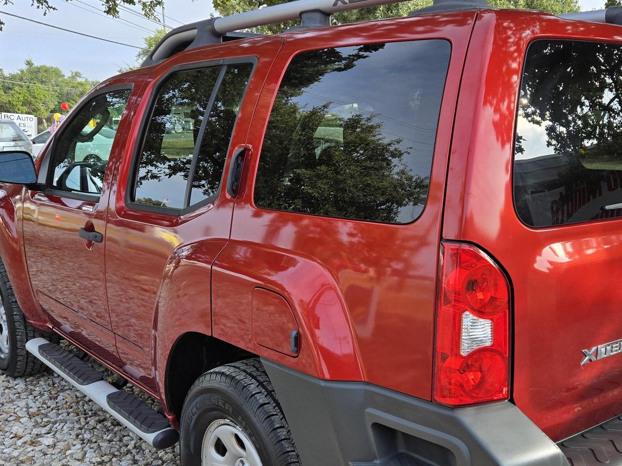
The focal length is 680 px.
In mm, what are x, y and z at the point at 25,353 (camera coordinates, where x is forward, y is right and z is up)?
(4560, -1837, -792)

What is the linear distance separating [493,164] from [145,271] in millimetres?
1644

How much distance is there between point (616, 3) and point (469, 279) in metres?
8.46

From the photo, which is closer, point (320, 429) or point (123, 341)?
point (320, 429)

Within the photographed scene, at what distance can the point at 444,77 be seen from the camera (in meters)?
1.89

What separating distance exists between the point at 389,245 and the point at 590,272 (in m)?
0.59

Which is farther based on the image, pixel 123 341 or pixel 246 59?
pixel 123 341

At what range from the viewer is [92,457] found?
12.0 feet

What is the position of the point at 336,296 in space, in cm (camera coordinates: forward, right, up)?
(198, 8, -19)

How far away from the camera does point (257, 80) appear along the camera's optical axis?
8.28 feet

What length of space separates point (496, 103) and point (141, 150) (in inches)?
71.9

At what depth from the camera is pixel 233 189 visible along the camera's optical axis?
246cm

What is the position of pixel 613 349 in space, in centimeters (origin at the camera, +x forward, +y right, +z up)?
(199, 94, -36)

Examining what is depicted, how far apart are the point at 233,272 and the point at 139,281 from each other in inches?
31.4

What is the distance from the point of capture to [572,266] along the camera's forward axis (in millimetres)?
1854

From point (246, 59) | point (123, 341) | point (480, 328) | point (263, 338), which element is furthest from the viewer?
point (123, 341)

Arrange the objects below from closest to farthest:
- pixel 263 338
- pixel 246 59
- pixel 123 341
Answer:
pixel 263 338 → pixel 246 59 → pixel 123 341

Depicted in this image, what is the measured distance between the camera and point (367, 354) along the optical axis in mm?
1912

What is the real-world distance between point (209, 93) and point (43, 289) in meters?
1.86

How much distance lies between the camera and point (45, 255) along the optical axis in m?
3.89

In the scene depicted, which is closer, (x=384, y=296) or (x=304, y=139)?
(x=384, y=296)

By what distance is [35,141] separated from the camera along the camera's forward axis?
69.4 ft

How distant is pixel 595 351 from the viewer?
194cm
